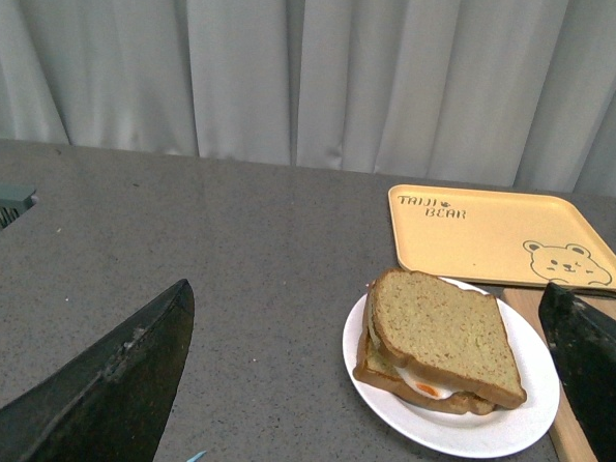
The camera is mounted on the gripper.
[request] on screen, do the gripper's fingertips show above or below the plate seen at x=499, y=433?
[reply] above
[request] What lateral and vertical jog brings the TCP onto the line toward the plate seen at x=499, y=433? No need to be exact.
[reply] 133mm right, 255mm down
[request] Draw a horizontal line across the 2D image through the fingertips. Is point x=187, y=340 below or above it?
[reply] below
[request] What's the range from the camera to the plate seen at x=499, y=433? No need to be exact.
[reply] roughly 338mm
